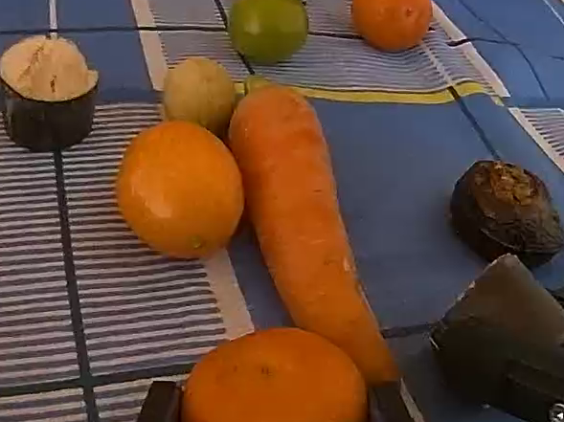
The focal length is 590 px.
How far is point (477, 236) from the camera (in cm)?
18.7
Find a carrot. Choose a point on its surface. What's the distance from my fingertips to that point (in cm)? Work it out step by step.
Where the fingertips would meet: pixel (269, 396), depth ~ 13.1 cm
Carrot: pixel (278, 144), depth ~ 16.9 cm
Forward = object depth - fingertip depth = 16.9 - 13.1 = 3.8 cm
Right of the fingertips ~ 0.2 cm
Down from the fingertips ~ -6.3 cm
Distance = sqrt(forward**2 + right**2 + down**2) = sqrt(3.8**2 + 0.2**2 + (-6.3)**2) = 7.4 cm
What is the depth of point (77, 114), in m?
0.172
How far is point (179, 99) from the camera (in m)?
0.187
